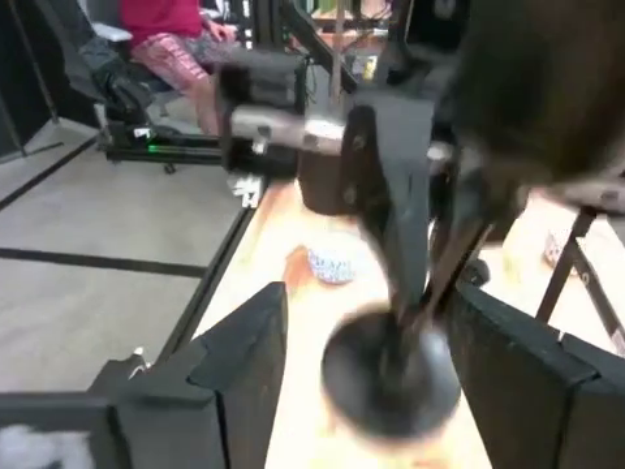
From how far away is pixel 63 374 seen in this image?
1304mm

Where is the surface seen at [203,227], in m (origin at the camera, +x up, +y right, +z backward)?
(0.032, -0.479, -1.915)

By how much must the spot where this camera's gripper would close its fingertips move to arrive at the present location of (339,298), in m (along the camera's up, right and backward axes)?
(-0.046, 0.011, -0.316)

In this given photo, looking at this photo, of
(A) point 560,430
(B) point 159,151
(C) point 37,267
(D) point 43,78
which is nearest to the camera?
(A) point 560,430

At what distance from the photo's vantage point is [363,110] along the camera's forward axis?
0.15 metres

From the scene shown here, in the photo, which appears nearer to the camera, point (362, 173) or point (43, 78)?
point (362, 173)

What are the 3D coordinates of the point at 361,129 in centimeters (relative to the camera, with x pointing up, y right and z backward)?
(3.8, 1.8, -15.5)

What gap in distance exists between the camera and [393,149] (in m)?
0.14

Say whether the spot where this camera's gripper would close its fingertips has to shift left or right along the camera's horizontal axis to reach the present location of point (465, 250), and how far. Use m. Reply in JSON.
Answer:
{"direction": "right", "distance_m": 0.033}

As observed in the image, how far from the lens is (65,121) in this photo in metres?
2.82

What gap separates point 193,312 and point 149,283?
4.312 ft

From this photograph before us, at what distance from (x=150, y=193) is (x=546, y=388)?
2.27m

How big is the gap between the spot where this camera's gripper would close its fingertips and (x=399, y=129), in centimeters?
6.8

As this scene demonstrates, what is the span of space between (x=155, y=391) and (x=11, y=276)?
1976 millimetres

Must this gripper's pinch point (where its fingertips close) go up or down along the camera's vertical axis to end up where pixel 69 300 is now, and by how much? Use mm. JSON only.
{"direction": "down", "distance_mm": 217}

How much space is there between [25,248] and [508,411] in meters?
2.13

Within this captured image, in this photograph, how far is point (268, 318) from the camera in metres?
0.08

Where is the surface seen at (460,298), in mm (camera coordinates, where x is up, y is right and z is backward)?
(-15, 34, -95)

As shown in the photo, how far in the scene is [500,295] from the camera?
421mm

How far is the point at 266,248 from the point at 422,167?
36.4 centimetres

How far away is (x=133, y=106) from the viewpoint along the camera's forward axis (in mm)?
639

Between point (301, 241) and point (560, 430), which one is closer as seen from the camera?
point (560, 430)

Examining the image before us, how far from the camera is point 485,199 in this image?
0.439 feet

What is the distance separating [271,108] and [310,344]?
25.5 cm

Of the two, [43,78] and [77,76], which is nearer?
[77,76]

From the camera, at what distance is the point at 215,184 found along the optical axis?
2.22m

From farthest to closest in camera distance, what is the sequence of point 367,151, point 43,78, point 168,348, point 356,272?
1. point 43,78
2. point 356,272
3. point 168,348
4. point 367,151
